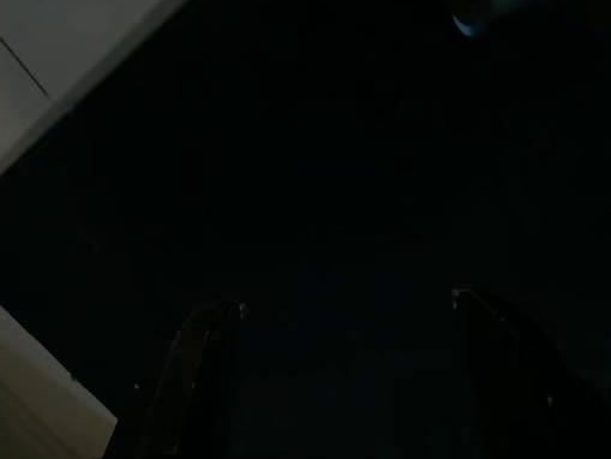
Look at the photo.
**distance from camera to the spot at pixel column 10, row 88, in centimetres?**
33.3

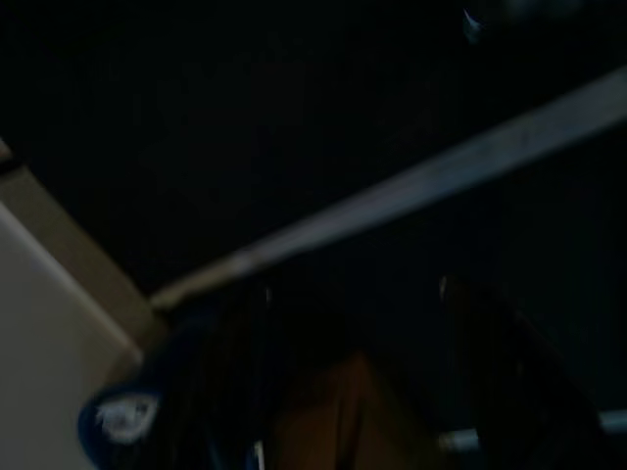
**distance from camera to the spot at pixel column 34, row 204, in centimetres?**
76.7

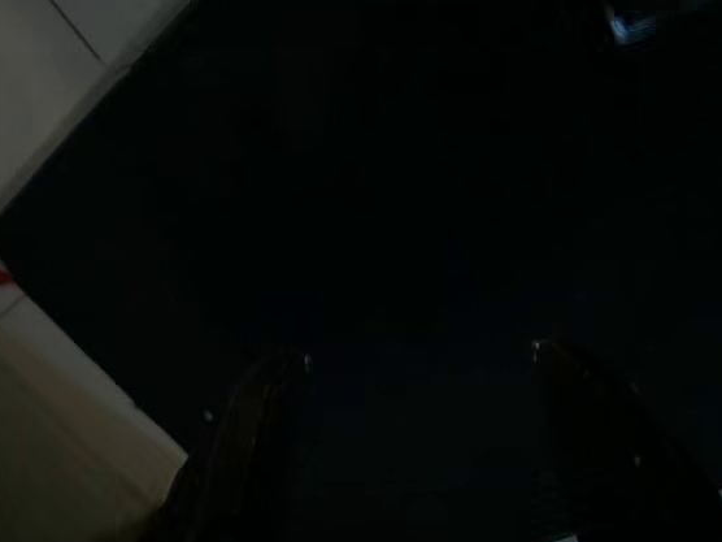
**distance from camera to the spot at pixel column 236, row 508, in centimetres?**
6.7

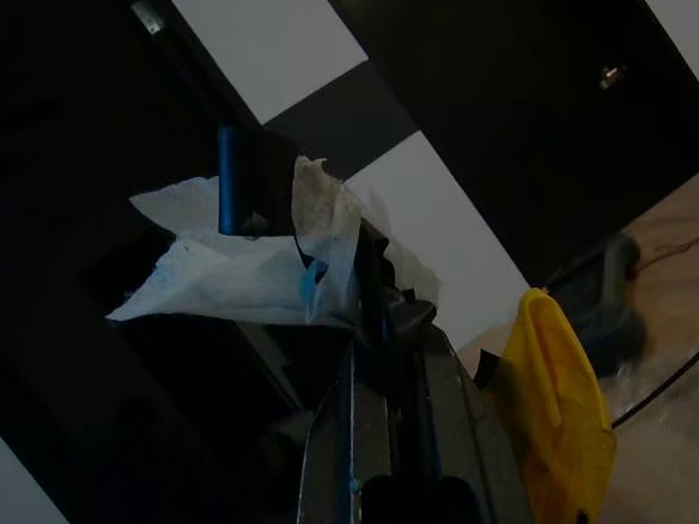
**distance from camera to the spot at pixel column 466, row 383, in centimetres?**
8.4

